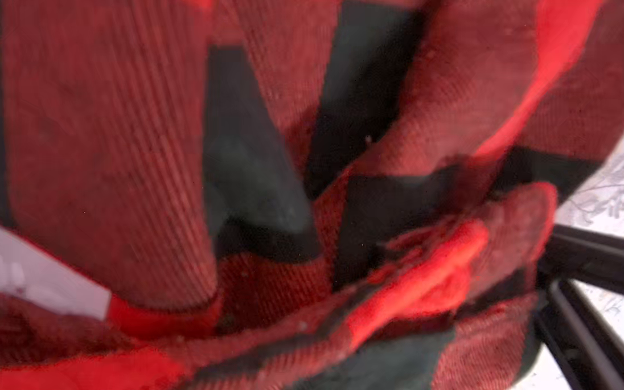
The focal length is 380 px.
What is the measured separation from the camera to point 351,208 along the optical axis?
8.7 centimetres

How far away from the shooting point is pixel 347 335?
0.261ft

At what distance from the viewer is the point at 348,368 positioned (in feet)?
0.28

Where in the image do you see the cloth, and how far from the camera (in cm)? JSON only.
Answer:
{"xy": [89, 105], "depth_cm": 4.8}

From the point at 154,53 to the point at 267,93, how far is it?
2.4 centimetres

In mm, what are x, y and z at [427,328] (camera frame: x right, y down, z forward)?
(27, 30, 99)

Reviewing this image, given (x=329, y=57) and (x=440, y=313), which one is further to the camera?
(x=440, y=313)

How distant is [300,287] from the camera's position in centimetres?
8.2

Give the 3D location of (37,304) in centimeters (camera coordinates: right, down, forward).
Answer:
(-5.2, 1.9, 6.1)

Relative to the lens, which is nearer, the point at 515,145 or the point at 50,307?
the point at 50,307

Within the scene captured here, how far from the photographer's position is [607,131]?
128mm

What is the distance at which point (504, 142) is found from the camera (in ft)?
0.36

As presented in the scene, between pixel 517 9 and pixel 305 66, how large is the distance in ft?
0.14

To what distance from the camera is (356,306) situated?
0.08 metres

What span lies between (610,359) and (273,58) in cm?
11.4

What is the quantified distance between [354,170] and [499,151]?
1.76 inches

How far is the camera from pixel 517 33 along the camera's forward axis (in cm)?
8.8

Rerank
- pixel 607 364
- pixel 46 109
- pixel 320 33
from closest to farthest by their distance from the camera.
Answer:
pixel 46 109 < pixel 320 33 < pixel 607 364
